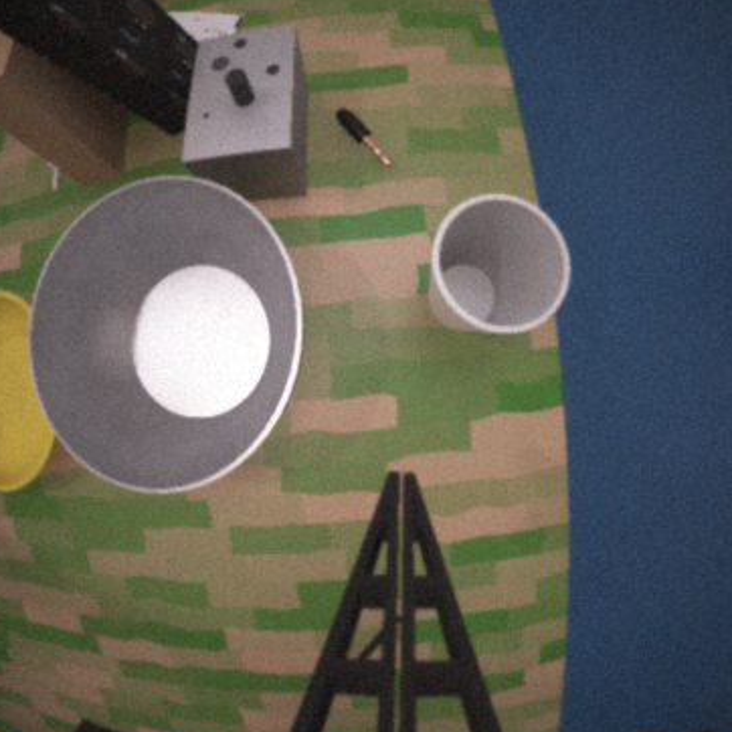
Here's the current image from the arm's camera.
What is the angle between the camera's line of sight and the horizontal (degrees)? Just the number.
89

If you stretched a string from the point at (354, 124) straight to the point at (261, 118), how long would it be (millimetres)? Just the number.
86

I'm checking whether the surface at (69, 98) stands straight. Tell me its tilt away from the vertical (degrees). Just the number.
0

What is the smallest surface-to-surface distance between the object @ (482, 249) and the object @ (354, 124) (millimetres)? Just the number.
82

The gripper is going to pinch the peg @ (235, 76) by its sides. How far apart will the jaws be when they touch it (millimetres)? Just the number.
13

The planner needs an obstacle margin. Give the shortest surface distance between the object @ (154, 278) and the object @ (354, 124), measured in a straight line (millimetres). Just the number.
106

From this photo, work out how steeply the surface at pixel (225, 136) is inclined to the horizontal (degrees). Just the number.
0

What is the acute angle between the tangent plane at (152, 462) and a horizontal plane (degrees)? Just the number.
71

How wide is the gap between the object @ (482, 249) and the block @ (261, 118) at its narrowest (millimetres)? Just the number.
100

